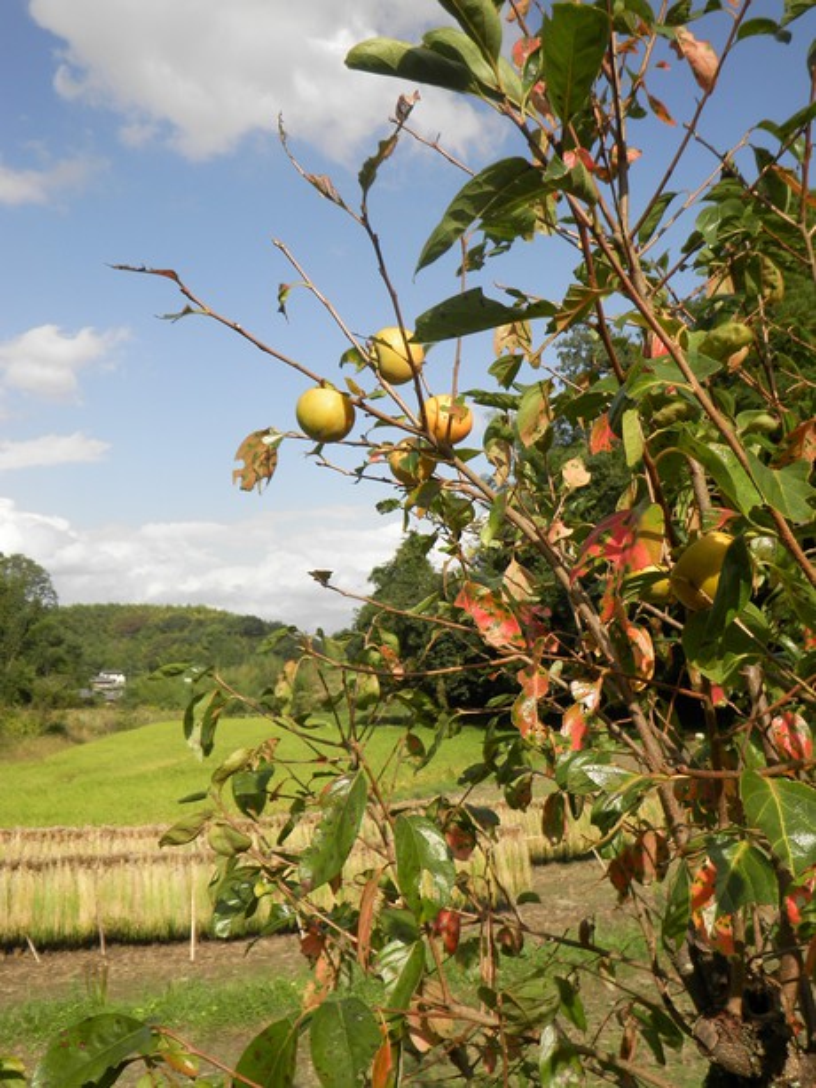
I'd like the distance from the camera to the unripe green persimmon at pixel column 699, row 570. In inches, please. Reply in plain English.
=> In this image, the depth of the unripe green persimmon at pixel column 699, row 570 is roughly 43.6 inches.
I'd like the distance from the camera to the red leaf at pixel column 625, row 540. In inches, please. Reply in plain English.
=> In this image, the depth of the red leaf at pixel column 625, row 540 is roughly 43.4 inches.
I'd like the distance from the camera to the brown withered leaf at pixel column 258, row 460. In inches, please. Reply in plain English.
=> In this image, the depth of the brown withered leaf at pixel column 258, row 460 is roughly 55.6 inches.
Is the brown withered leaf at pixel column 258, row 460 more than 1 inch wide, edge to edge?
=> Yes
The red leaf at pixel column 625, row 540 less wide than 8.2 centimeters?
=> Yes
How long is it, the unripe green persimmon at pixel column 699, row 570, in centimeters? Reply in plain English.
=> The physical length of the unripe green persimmon at pixel column 699, row 570 comes to roughly 6.6 centimeters.
